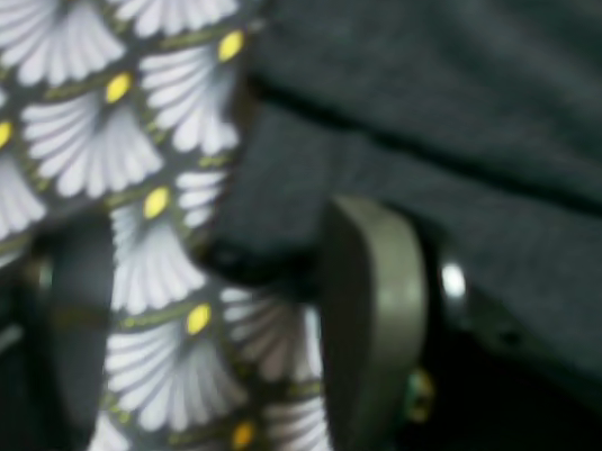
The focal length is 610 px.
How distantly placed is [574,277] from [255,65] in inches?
3.43

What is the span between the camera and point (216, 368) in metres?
0.129

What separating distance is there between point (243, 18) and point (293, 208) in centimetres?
4.5

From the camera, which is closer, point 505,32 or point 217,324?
point 217,324

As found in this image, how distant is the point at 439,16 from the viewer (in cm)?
15.0

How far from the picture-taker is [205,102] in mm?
137

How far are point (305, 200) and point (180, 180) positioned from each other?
0.028 metres

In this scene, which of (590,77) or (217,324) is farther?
(590,77)

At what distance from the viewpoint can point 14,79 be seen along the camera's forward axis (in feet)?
0.428

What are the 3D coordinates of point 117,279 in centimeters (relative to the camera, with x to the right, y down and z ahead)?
(-4.0, 1.2, 12.7)

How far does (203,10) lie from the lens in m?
0.140

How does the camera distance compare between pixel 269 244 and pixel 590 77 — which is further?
pixel 590 77

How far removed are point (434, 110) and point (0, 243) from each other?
10.0 centimetres

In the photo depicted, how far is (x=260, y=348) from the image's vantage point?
0.431 feet

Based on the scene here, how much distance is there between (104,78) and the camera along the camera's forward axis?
13.4cm

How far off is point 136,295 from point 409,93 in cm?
7.6

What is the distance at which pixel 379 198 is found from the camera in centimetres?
14.2

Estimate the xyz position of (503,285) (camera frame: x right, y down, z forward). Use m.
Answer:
(0.045, 0.014, 0.144)

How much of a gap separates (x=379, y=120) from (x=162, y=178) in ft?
0.164

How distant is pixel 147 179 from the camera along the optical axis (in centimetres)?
13.2

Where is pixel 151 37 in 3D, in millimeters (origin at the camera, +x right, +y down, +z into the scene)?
(-34, -42, 137)
